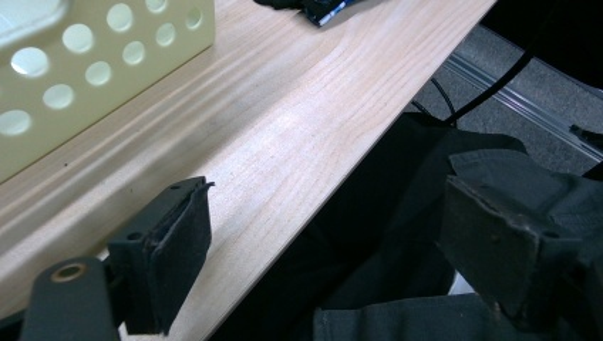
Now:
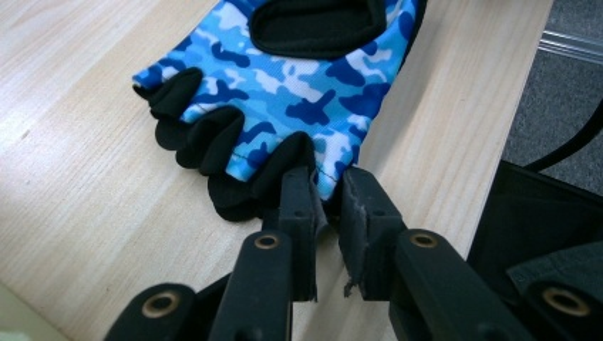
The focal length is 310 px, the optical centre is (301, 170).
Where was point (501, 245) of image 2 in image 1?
[448, 147]
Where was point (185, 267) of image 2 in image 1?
[277, 21]
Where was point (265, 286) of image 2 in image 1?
on the gripper
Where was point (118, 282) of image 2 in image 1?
[231, 16]
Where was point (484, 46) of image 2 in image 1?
out of view
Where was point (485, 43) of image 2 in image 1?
out of view
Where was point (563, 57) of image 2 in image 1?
[512, 111]
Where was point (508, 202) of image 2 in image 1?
[458, 129]
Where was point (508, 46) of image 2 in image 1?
out of view
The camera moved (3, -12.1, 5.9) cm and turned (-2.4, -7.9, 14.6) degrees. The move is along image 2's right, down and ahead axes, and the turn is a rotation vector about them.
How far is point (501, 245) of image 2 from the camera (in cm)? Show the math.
Match in image 1: (448, 147)
Lens distortion: small
Without the rotation = (448, 147) rotated by (2.4, 7.9, -14.6) degrees = (492, 86)
Disparity in y = 86 − 245 = -159 px
Pixels from centre = 86 − 170 = -84 px
Depth = (focal length × move down − pixels from centre × move ahead) ÷ disparity = (310 × (-12.1) − (-84) × 5.9) ÷ (-159) = (-3751 − (-495.6)) ÷ (-159) = -3255.4 ÷ (-159) = 20.5 cm
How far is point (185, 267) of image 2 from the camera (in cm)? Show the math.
Match in image 1: (277, 21)
Lens distortion: small
Without the rotation = (277, 21) rotated by (2.4, 7.9, -14.6) degrees = (280, 12)
Disparity in y = 12 − 267 = -255 px
Pixels from centre = 12 − 170 = -158 px
Depth = (focal length × move down − pixels from centre × move ahead) ÷ disparity = (310 × (-12.1) − (-158) × 5.9) ÷ (-255) = (-3751 − (-932.2)) ÷ (-255) = -2818.8 ÷ (-255) = 11.1 cm
